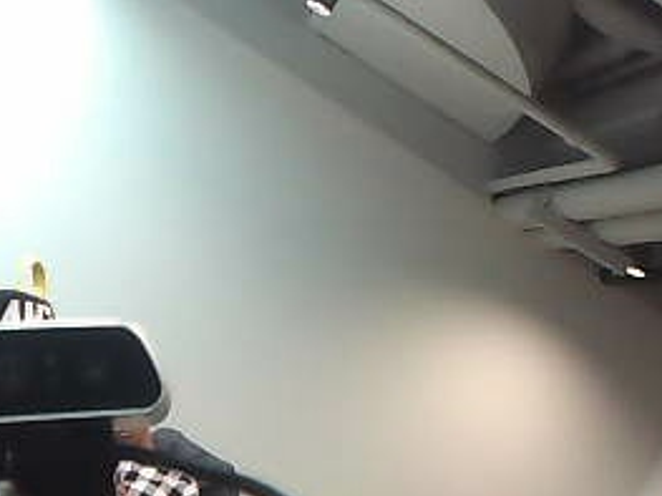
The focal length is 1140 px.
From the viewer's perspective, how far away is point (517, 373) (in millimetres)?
5725

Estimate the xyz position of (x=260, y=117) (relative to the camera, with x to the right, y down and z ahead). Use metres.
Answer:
(-0.330, -0.619, 5.380)

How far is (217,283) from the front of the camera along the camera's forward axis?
5.194 m

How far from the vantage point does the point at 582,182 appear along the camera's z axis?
5.326 meters

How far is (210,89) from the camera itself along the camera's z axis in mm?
5301

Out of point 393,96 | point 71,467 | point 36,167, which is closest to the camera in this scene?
point 71,467

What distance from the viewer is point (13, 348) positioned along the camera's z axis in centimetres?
27.3

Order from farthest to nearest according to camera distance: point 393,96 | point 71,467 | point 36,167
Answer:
point 393,96
point 36,167
point 71,467

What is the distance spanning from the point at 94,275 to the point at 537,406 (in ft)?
7.411

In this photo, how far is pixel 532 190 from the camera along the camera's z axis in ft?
18.709

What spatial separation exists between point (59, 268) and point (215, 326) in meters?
0.759

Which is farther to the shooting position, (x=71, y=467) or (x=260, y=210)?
(x=260, y=210)

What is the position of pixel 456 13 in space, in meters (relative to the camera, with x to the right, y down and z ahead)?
(0.513, -0.966, 4.778)

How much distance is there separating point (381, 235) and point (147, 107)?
4.208ft

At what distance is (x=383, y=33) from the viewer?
5.269 m

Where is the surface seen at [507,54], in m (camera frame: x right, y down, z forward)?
(0.727, -0.810, 4.871)

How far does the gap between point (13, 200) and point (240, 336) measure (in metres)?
1.194

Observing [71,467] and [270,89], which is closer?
[71,467]

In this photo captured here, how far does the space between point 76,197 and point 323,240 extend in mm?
1193

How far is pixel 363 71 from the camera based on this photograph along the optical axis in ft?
18.391

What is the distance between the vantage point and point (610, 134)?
5.071 meters

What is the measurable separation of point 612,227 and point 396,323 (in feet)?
3.474
